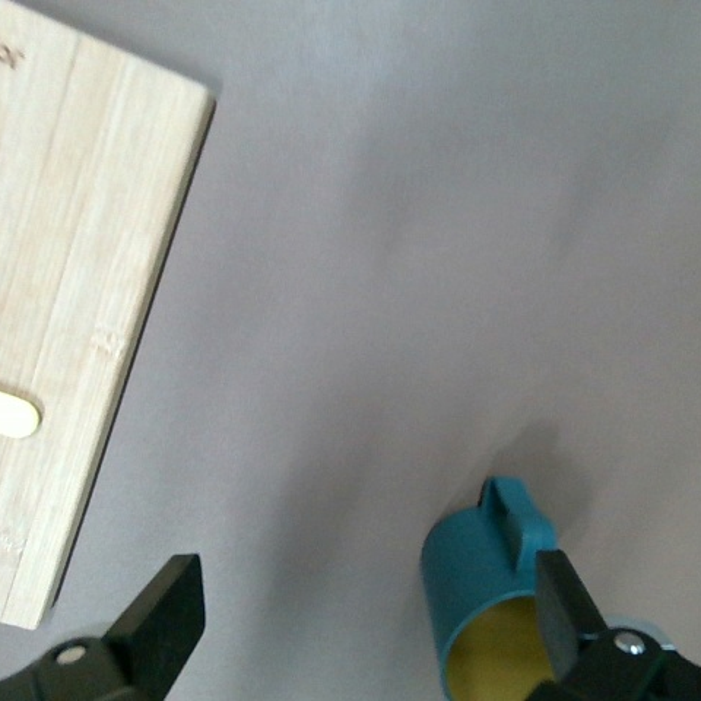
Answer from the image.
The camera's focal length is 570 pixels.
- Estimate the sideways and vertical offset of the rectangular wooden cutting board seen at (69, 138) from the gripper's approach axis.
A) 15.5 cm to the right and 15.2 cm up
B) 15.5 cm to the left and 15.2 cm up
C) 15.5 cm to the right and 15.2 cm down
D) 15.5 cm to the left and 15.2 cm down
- B
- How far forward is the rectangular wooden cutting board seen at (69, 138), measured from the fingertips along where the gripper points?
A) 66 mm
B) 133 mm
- B
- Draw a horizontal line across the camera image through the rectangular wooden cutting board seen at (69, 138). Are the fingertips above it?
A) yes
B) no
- B
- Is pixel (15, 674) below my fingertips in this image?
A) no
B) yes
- B
